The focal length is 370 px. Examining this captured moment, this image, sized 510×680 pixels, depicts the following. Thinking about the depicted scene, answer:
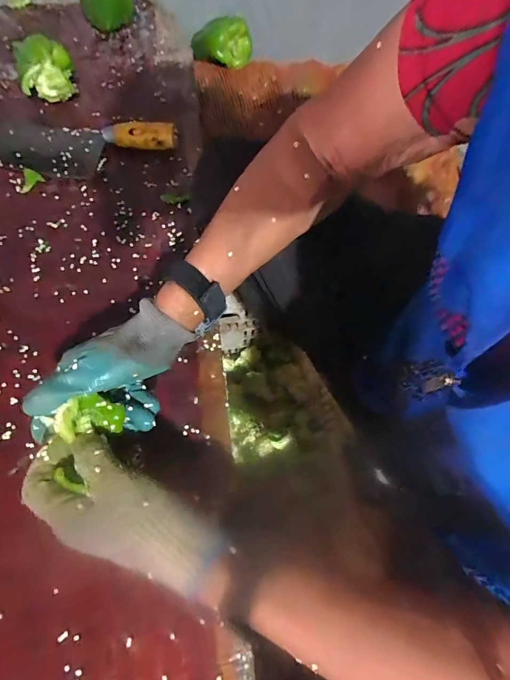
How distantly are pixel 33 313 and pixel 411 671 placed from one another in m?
0.471

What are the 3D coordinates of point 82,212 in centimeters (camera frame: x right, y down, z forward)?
(-23.1, -16.4, 48.1)

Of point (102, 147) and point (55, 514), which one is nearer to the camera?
point (55, 514)

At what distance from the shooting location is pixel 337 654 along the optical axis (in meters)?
0.215

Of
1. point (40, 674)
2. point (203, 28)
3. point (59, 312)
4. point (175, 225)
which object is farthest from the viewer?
point (203, 28)

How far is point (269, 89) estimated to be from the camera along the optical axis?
0.678 meters

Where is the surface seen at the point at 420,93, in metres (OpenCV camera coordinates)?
(0.100, -0.150, 0.248)

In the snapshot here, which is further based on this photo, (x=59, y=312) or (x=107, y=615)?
(x=59, y=312)

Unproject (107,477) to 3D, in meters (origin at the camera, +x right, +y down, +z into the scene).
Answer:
(-0.108, 0.099, 0.250)

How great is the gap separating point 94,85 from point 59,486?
0.579 m

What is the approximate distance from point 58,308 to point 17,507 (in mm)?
222

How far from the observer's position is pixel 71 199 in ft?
1.593

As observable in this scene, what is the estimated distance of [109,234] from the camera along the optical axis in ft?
1.540

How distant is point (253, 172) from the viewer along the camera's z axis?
31.7cm

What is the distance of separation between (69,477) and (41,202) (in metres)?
0.380

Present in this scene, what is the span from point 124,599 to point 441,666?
263 mm

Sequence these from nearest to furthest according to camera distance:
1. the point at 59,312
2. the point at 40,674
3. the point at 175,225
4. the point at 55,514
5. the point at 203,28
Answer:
the point at 55,514 < the point at 40,674 < the point at 59,312 < the point at 175,225 < the point at 203,28

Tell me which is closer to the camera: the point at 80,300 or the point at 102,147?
the point at 80,300

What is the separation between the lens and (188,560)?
0.776ft

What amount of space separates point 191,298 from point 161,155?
0.308 meters

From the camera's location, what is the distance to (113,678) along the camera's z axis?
29.8 centimetres

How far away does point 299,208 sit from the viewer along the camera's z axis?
1.080 ft

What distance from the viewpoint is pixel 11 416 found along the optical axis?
37.7 centimetres
